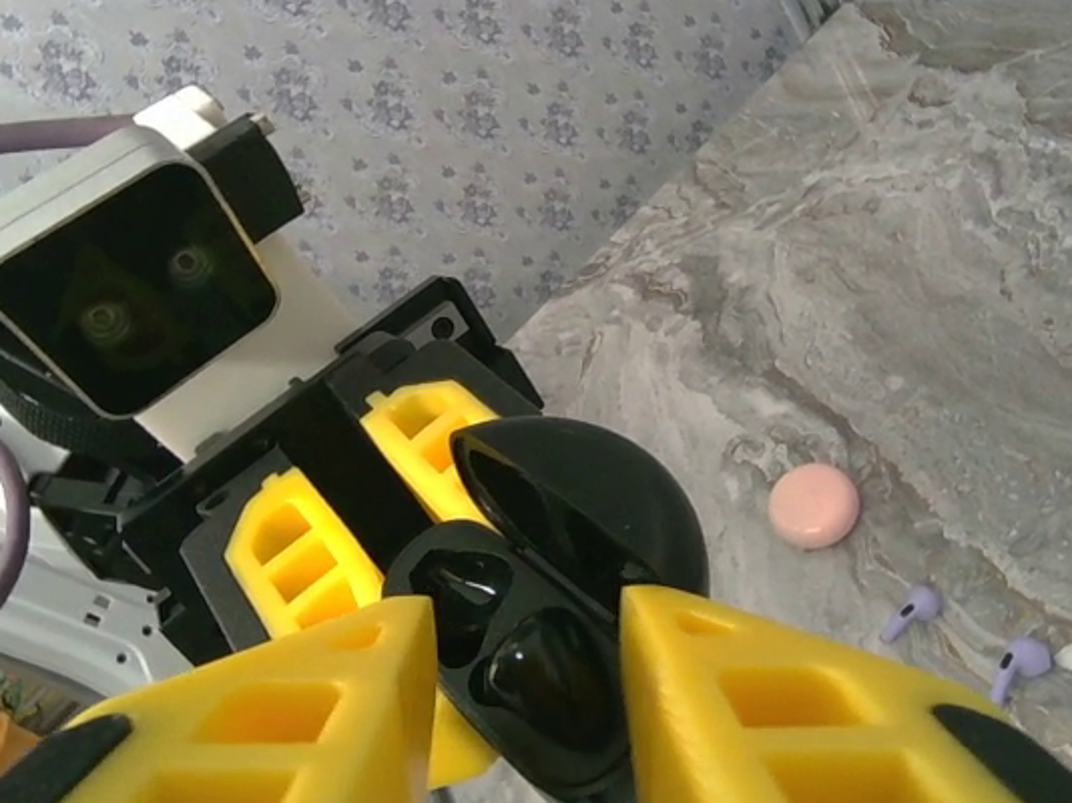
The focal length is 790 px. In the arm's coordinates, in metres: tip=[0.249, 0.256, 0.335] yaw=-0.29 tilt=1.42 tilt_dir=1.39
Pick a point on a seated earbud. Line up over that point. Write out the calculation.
Seated earbud: at (555, 681)
Spot straight below the gripper: (556, 648)
Gap right in the picture ≈ -0.001 m
Gap up in the picture ≈ -0.003 m
Picture right, in the arm's axes = (cos(yaw), sin(yaw)) = (cos(-0.29), sin(-0.29)) = (0.958, -0.286)
Picture up, in the arm's axes = (-sin(yaw), cos(yaw)) = (0.286, 0.958)
Move = gap right * picture right + gap up * picture up = -0.001 * (0.958, -0.286) + (-0.003) * (0.286, 0.958) = (-0.002, -0.003) m
Target = tip + move = (0.249, 0.256) + (-0.002, -0.003) = (0.247, 0.253) m
Distance to move = sqrt((-0.002)^2 + (-0.003)^2) = 0.004 m
Already lined up (within 0.02 m)? 0.004 < 0.02, so yes
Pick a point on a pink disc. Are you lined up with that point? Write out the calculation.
Pink disc: at (814, 506)
Spot straight below the gripper: (556, 648)
Gap right in the picture ≈ -0.013 m (measured parallel to the ground, though from here the point appears right of the landing spot)
Gap up in the picture ≈ 0.231 m
Picture right, in the arm's axes = (cos(yaw), sin(yaw)) = (cos(-0.29), sin(-0.29)) = (0.958, -0.286)
Picture up, in the arm's axes = (-sin(yaw), cos(yaw)) = (0.286, 0.958)
Move = gap right * picture right + gap up * picture up = -0.013 * (0.958, -0.286) + 0.231 * (0.286, 0.958) = (0.054, 0.225) m
Target = tip + move = (0.249, 0.256) + (0.054, 0.225) = (0.303, 0.481) m
Distance to move = sqrt(0.054^2 + 0.225^2) = 0.231 m
Lined up (within 0.02 m)? 0.231 >= 0.02, so no
